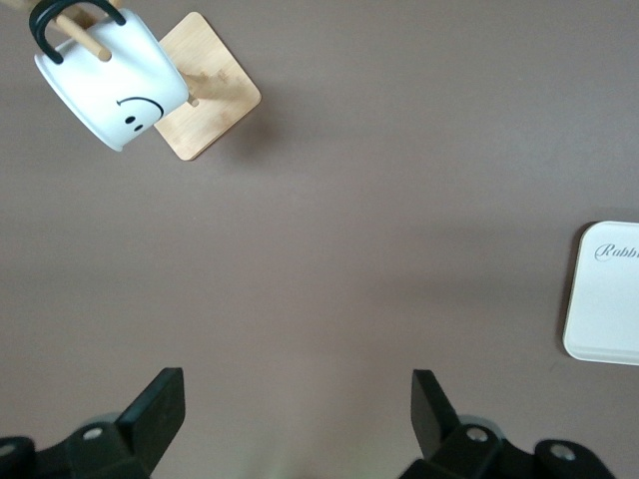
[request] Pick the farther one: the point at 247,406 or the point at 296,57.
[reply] the point at 247,406
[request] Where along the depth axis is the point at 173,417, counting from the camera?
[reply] 5.6 in
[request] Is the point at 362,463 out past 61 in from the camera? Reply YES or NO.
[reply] NO
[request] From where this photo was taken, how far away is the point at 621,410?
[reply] 24.5 in
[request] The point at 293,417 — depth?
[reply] 26.3 in
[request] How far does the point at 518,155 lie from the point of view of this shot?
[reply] 22.5 in
